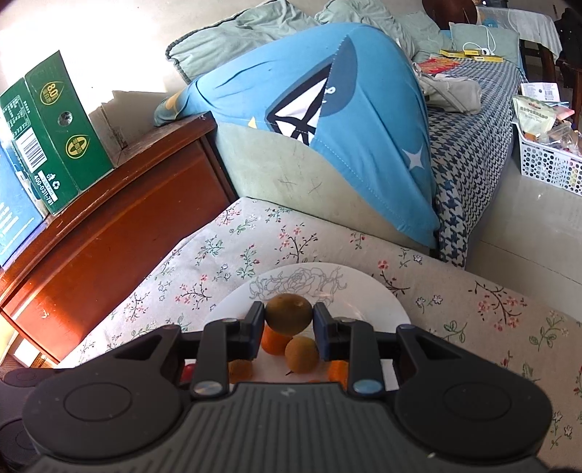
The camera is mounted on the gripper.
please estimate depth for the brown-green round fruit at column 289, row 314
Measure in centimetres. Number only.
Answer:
13.2
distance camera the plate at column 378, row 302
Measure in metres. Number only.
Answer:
0.211
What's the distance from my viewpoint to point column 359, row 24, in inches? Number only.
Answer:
6.4
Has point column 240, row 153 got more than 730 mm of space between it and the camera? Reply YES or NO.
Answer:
NO.
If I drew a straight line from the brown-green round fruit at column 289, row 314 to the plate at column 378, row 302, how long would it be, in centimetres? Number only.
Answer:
10.9
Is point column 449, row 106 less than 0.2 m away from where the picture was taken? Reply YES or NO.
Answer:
NO.
